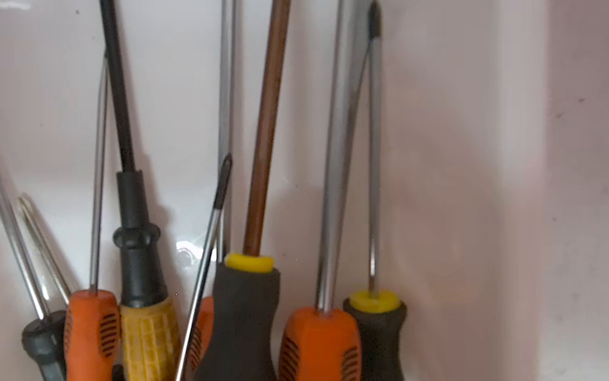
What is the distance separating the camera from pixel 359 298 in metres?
0.143

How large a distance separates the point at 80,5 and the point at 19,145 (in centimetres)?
5.2

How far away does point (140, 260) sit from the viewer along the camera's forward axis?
0.133 metres

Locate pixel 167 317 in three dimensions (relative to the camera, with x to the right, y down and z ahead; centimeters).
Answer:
(-4.9, 4.2, 13.4)

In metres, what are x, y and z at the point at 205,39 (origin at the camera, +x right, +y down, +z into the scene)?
(-0.034, -0.047, 0.142)

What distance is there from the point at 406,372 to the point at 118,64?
146 mm

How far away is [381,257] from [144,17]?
113 millimetres

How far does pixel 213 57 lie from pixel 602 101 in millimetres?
124

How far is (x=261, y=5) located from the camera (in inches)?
5.52

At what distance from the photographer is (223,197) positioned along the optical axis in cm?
14.2

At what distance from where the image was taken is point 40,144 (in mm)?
140

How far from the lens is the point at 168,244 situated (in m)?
0.146

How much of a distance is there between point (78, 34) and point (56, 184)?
5.1cm

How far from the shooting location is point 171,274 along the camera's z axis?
0.147 m

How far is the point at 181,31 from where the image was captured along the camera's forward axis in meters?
0.141

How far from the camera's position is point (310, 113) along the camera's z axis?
147mm

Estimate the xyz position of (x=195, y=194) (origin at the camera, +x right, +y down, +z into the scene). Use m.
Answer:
(-0.040, 0.001, 0.146)

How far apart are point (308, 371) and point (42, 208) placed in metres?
0.115
